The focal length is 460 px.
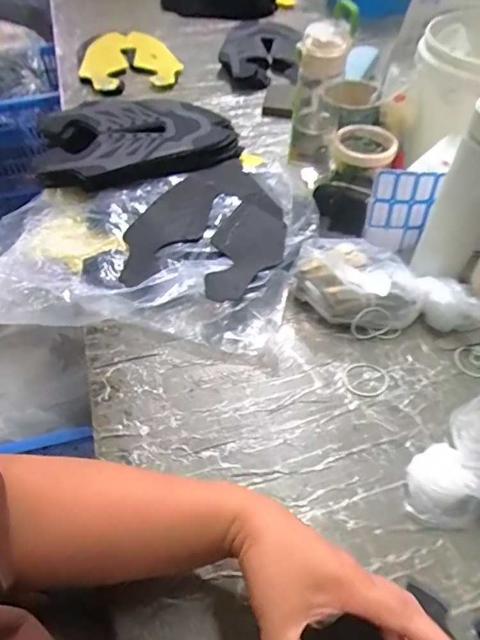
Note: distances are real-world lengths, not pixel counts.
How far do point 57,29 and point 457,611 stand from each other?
54.55 inches

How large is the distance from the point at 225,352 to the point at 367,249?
0.738 feet

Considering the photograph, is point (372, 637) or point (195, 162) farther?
point (195, 162)

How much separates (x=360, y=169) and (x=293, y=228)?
161mm

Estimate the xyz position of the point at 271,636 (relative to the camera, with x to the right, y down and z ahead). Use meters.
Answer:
(0.019, 0.194, 0.284)

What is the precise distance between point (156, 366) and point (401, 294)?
0.297 metres

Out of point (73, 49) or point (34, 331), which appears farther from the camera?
point (73, 49)

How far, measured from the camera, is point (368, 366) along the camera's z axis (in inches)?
20.91

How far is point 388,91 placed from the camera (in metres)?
0.684

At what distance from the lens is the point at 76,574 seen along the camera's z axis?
0.326 meters

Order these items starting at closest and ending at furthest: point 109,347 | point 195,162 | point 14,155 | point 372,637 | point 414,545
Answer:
point 372,637 → point 414,545 → point 109,347 → point 195,162 → point 14,155

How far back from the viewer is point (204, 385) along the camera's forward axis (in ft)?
1.684

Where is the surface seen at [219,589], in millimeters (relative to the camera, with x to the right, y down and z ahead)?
(-17, 223, 383)

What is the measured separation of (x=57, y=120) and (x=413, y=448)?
703 mm

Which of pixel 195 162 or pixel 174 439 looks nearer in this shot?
pixel 174 439

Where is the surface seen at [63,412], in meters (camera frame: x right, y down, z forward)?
(-0.289, 0.152, 0.759)

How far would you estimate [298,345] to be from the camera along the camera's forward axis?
55.0cm

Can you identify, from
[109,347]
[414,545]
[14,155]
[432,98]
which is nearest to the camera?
[414,545]

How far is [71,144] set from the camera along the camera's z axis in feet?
2.473

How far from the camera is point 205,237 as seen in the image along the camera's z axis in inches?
24.75

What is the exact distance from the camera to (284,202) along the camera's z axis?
63.9cm

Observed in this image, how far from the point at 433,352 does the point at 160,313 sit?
330mm

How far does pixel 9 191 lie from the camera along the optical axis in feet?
4.809
